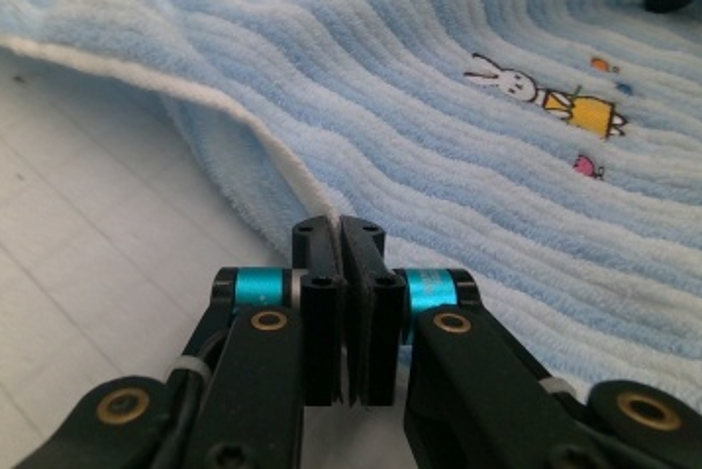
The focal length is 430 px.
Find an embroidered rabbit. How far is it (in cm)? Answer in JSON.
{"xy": [585, 110], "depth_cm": 16.0}
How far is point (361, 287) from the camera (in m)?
0.077
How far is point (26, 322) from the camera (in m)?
0.104
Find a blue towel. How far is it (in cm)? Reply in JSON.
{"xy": [487, 122], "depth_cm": 15.1}
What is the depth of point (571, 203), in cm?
13.5
